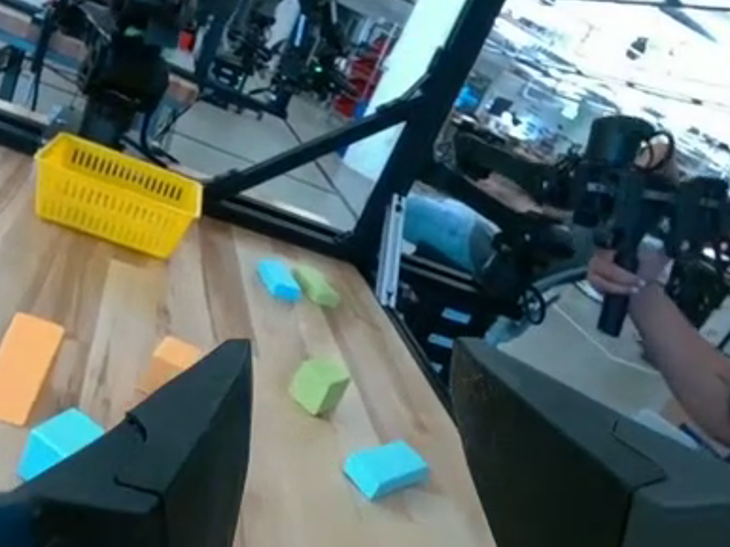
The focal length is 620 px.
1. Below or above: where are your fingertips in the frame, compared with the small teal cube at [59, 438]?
Above.
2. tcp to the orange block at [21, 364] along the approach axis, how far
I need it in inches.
8in.
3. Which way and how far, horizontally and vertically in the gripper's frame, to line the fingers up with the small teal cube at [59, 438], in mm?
Left by 128mm, down by 123mm.
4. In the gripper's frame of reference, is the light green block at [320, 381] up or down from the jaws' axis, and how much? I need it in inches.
Down by 7in.
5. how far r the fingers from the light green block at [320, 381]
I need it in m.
0.36m.
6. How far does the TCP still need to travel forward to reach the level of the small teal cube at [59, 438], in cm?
15cm.
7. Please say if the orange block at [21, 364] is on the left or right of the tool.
Left.
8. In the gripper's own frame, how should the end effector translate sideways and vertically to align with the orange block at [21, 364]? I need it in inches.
Left by 7in, down by 4in.
